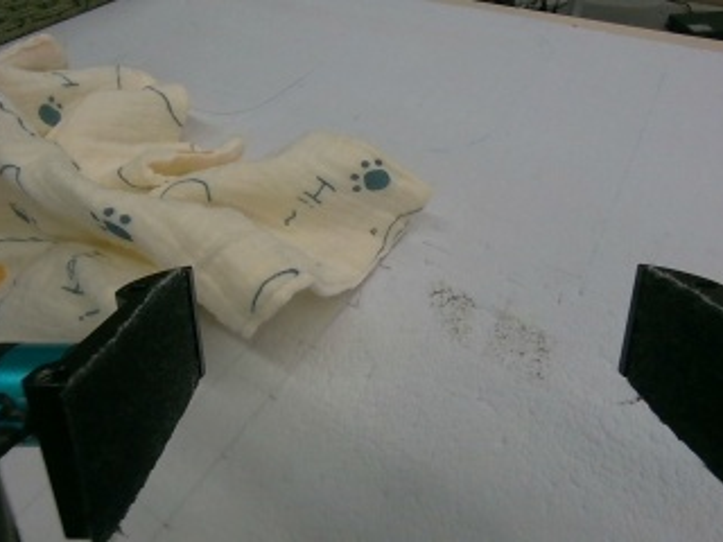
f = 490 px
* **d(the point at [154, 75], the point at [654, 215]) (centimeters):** 32
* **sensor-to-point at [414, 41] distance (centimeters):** 36
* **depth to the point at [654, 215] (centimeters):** 22
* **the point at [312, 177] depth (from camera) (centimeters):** 20
